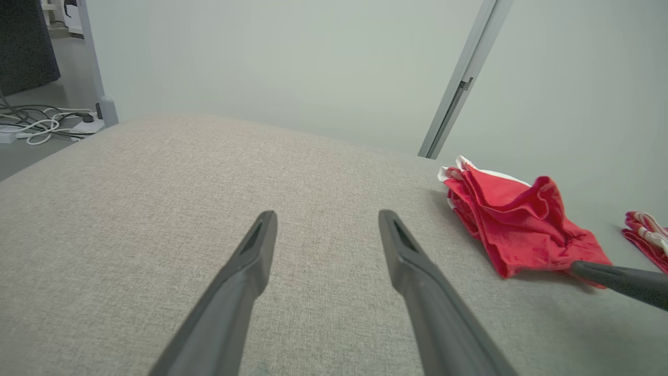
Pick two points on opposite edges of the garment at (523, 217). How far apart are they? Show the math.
Real size ≈ 8.7 cm
Edge pixels: (484, 246), (559, 191)
Apparent size = sqrt((559 - 484)^2 + (246 - 191)^2) = 93 px
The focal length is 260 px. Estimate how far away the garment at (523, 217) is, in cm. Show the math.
Depth = focal length * real size / apparent size = 260 * 8.7 / 93 = 24.3 cm
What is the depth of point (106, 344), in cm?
15.1
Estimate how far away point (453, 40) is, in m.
0.645
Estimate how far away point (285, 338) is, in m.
0.173
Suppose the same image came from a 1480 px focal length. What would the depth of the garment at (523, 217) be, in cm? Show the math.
Depth = focal length * real size / apparent size = 1480 * 8.7 / 93 = 138.5 cm
